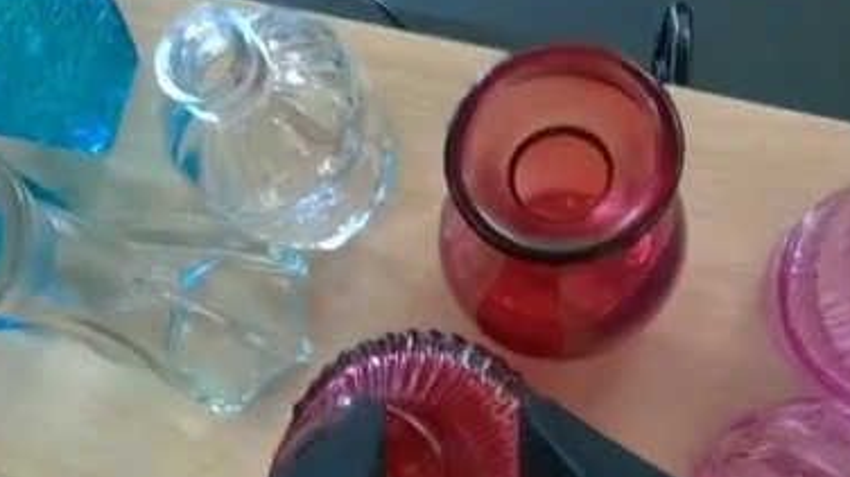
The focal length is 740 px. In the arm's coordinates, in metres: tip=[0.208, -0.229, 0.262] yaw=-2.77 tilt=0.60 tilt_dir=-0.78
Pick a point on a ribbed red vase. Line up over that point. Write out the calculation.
Ribbed red vase: pixel (414, 473)
Going straight down, the gripper lands at: (454, 429)
Gap right in the picture ≈ -0.005 m
Gap up in the picture ≈ -0.007 m
Picture right, in the arm's axes = (cos(yaw), sin(yaw)) = (cos(-2.77), sin(-2.77)) = (-0.932, -0.363)
Picture up, in the arm's axes = (-sin(yaw), cos(yaw)) = (0.363, -0.932)
Move = gap right × picture right + gap up × picture up = -0.005 × (-0.932, -0.363) + (-0.007) × (0.363, -0.932) = (0.002, 0.008) m
New position = tip + move = (0.208, -0.229) + (0.002, 0.008) = (0.210, -0.221) m
Distance to move = √(0.002² + 0.008²) = 0.008 m
Lined up before moving (within 0.02 m)? 0.008 < 0.02, so yes
